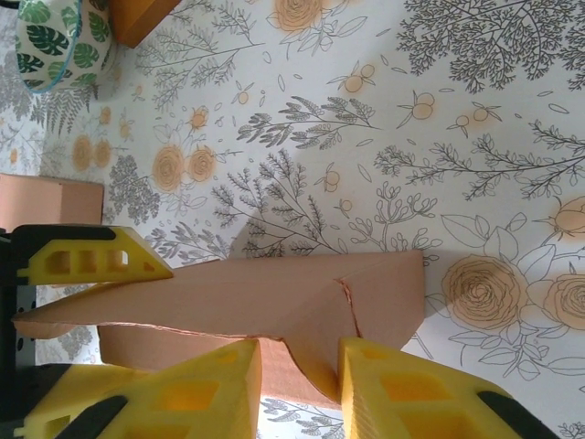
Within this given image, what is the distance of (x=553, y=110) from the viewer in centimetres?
17.0

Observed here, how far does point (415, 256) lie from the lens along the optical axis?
191mm

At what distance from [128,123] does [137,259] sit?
223mm

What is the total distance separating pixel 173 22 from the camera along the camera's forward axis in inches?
12.32

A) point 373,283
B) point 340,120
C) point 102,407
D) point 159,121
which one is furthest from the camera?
point 159,121

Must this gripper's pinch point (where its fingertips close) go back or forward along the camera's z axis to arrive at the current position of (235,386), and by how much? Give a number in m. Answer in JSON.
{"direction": "back", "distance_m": 0.027}

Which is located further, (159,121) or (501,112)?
(159,121)

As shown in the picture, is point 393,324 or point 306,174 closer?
point 393,324

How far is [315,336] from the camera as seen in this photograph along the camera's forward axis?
103mm

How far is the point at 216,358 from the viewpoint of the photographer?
79 mm

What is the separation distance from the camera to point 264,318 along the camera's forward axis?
10.3 centimetres

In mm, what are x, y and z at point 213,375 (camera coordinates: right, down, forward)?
(-16, 31, 71)

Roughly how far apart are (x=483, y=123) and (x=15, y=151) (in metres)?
0.566

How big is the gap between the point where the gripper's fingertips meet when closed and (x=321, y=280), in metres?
0.038

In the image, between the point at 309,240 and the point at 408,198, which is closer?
the point at 408,198

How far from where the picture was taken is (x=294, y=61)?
0.247 meters

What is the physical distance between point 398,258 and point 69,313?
0.150 meters

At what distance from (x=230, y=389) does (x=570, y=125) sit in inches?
7.46

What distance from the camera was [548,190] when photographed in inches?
6.71

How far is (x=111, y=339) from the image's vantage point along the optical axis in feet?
0.596

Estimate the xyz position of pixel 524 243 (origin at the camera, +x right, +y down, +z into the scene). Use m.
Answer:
(0.114, 0.012, 0.176)

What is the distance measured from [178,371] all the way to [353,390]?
36 millimetres

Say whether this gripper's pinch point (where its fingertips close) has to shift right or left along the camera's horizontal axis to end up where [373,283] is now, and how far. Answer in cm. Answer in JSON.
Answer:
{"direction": "right", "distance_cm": 3.0}

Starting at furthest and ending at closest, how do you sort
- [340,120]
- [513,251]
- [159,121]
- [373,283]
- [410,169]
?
[159,121], [340,120], [410,169], [513,251], [373,283]

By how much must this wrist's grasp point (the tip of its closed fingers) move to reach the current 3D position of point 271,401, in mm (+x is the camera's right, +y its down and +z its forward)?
(-18, 96, 162)

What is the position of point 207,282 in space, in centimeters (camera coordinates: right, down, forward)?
(-3.8, 2.7, 15.5)

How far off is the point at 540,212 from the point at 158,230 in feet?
0.939
